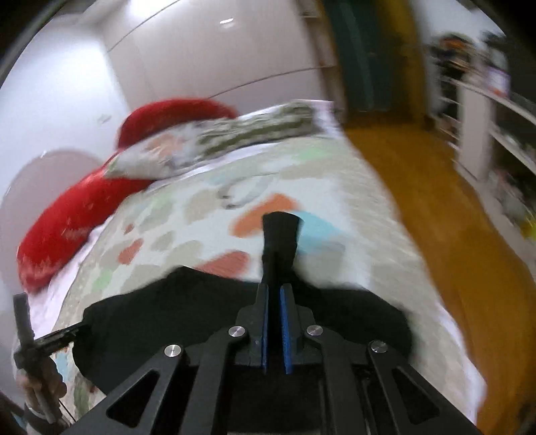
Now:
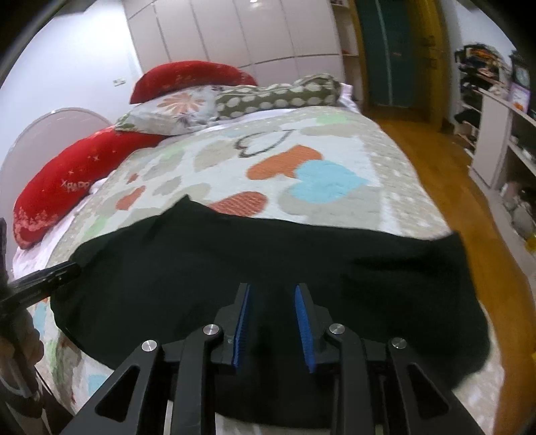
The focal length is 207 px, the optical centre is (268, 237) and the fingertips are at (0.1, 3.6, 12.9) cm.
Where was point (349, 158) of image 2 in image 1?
[326, 204]
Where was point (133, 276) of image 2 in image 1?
[145, 335]
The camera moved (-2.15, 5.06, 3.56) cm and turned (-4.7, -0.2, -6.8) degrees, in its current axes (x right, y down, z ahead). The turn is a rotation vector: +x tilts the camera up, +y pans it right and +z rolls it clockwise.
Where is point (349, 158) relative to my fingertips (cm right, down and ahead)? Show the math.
Same point in image 1: (326, 204)
Lens distortion: too large to triangulate
Depth ≈ 27.3 cm
Right of the camera ≈ 11.9 cm
Down from the camera ≈ -11.7 cm
From the fingertips = (right, down, depth) - fingertips = (11.9, -11.7, 27.3) - (0.1, 3.6, 12.9) = (11.8, -15.3, 14.4) cm
Is that point where the fingertips would close? no
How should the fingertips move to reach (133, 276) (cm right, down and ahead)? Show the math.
Same point in image 1: (145, 335)
Lens distortion: too large to triangulate
Depth ≈ 19.8 cm
Right of the camera ≈ -15.6 cm
Down from the camera ≈ 4.5 cm
From the fingertips = (right, down, depth) - fingertips = (-15.6, 4.5, 19.8) - (0.1, 3.6, 12.9) = (-15.7, 0.9, 6.9) cm
Is that point where the fingertips would close? no
